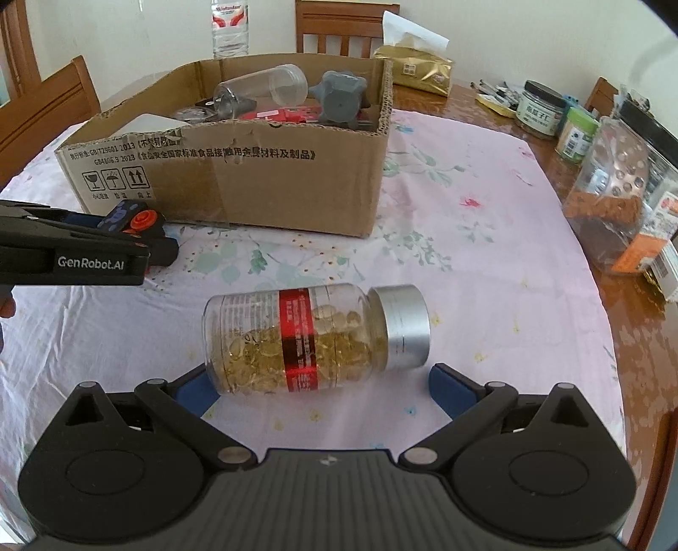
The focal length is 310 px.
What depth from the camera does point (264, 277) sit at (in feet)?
0.608

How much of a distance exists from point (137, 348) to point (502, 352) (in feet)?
0.680

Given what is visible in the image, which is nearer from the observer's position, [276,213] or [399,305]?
[399,305]

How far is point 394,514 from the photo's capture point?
4.0 centimetres

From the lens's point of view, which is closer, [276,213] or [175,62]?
[276,213]

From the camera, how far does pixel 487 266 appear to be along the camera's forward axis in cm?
19.4

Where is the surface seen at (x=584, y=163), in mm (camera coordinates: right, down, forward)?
(246, -122, 209)

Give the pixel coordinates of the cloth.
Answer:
(487, 254)

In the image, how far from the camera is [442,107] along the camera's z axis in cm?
37.9

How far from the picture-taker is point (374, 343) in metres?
0.120

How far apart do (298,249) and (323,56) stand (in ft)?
0.875

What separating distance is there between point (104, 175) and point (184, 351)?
146 millimetres

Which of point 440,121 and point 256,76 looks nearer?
point 256,76

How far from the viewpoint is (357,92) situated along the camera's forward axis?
0.726 ft

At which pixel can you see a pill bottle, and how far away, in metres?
[313,337], 0.110 metres

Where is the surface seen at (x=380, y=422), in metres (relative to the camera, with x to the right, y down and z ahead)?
(0.024, 0.061, 0.136)

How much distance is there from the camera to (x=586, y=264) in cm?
20.1

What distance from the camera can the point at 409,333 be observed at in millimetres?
123

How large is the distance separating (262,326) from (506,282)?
0.163m
